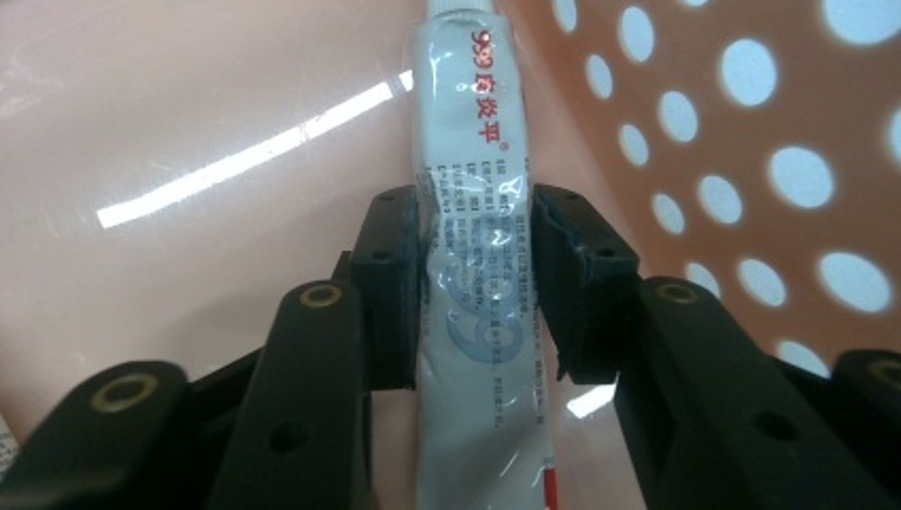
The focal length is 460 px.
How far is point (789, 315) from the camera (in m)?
0.072
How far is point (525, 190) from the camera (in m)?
0.096
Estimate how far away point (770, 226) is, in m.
0.068
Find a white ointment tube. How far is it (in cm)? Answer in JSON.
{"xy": [474, 160], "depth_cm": 9.5}
